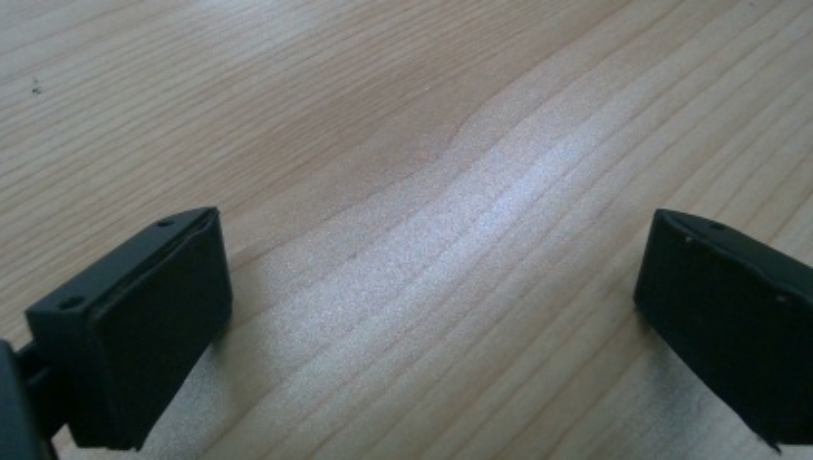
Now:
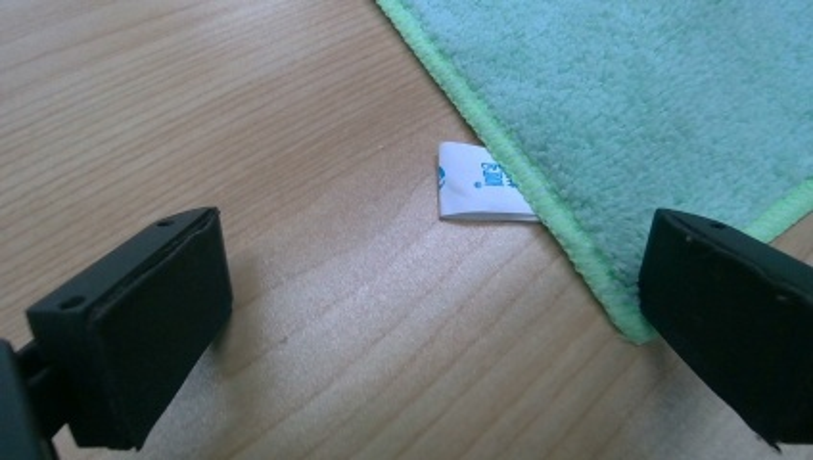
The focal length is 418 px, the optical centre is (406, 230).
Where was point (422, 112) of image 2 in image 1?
[463, 56]
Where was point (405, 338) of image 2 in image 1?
[465, 252]
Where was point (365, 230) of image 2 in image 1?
[419, 160]
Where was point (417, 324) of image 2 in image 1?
[474, 240]
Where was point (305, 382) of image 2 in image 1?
[376, 292]
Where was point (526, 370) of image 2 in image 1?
[577, 277]
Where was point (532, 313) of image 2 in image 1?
[579, 228]
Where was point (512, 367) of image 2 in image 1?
[565, 274]
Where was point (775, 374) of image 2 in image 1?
on the gripper
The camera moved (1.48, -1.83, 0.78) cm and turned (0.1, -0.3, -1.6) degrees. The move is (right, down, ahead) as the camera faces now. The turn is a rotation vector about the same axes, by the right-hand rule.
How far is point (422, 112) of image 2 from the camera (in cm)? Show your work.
Match in image 1: (463, 56)
Lens distortion: small
Without the rotation = (463, 56) rotated by (-0.1, 0.3, 1.6) degrees = (470, 58)
Parallax in y = 58 - 112 = -54 px
Pixels from centre = 58 - 230 = -172 px
Depth = (focal length · move down - pixels from centre · move ahead) / parallax = (418 · (-1.83) - (-172) · 0.78) / (-54) = (-764.94 - (-134.16)) / (-54) = -630.78 / (-54) = 11.7 cm
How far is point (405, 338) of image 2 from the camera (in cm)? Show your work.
Match in image 1: (465, 252)
Lens distortion: small
Without the rotation = (465, 252) rotated by (-0.1, 0.3, 1.6) degrees = (467, 254)
Parallax in y = 254 - 338 = -84 px
Pixels from centre = 254 - 230 = 24 px
Depth = (focal length · move down - pixels from centre · move ahead) / parallax = (418 · (-1.83) - 24 · 0.78) / (-84) = (-764.94 - 18.72) / (-84) = -783.66 / (-84) = 9.3 cm
